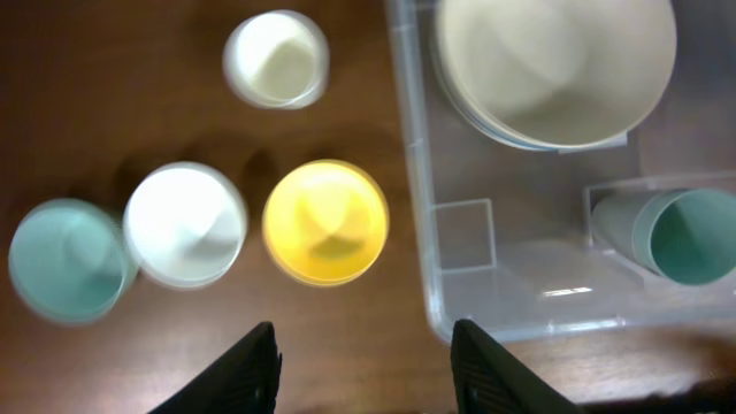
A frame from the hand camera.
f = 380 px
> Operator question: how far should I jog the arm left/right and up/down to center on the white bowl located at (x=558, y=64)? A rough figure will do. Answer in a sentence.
In the wrist camera view, aligning the jaws with the white bowl located at (x=558, y=64) takes a move of 20 cm to the right and 4 cm up.
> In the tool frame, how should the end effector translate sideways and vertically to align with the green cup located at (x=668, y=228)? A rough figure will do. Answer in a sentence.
In the gripper's frame, pointing the fingers straight at the green cup located at (x=668, y=228) calls for a shift of 29 cm to the right and 10 cm down.
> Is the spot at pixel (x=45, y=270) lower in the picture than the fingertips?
No.
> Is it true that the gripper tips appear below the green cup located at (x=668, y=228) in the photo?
Yes.
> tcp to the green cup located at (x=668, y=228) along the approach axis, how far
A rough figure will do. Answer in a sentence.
Along the gripper's pointing direction, the green cup located at (x=668, y=228) lies ahead of the fingertips by 24 cm.
